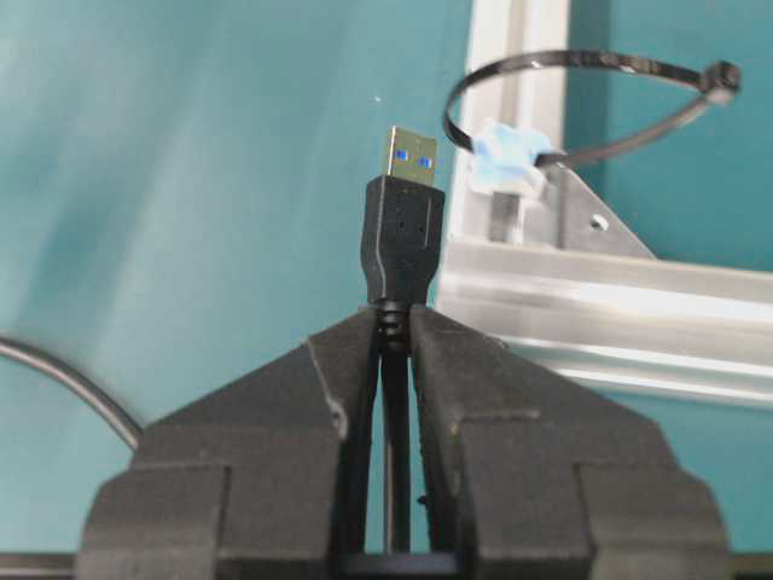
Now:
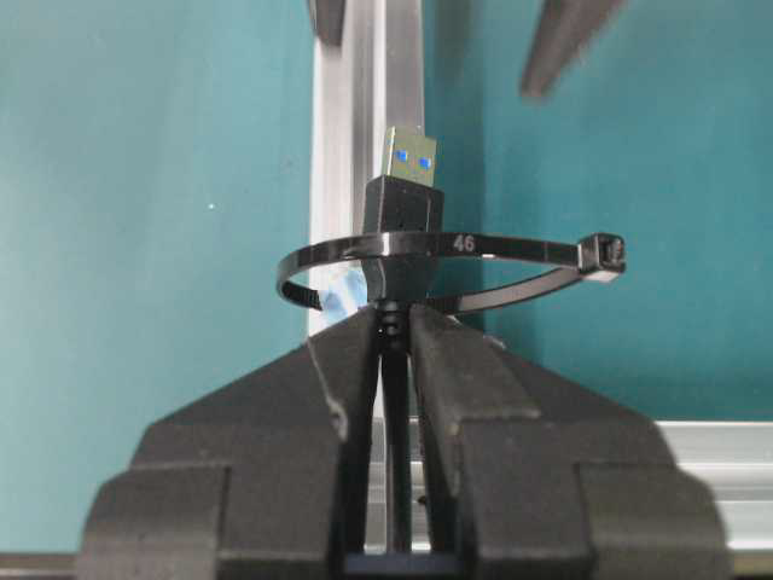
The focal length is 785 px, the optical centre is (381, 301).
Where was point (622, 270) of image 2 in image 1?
[734, 87]
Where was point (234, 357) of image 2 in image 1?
hidden
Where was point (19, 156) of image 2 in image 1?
[226, 51]
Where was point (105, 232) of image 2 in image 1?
[289, 112]
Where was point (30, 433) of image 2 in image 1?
[218, 255]
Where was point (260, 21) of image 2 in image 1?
out of view
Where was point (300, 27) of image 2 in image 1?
out of view
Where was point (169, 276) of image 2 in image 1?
[338, 149]
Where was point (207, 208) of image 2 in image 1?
[372, 101]
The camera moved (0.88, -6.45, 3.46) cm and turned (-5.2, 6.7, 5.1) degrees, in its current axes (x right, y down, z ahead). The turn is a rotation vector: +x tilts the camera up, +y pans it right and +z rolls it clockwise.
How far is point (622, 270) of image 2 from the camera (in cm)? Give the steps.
In image 1: (734, 87)
Lens distortion: small
Without the rotation = (734, 87) rotated by (5.2, -6.7, -5.1) degrees = (615, -7)
Parallax in y = -7 - 270 = -277 px
Pixels from centre = -7 - 301 = -308 px
Depth = (focal length × move down - pixels from centre × move ahead) / parallax = (785 × (-6.45) - (-308) × 3.46) / (-277) = (-5063.25 - (-1065.68)) / (-277) = -3997.57 / (-277) = 14.4 cm
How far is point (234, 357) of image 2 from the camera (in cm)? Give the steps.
In image 1: hidden, so can't triangulate
Depth ≈ 21.4 cm
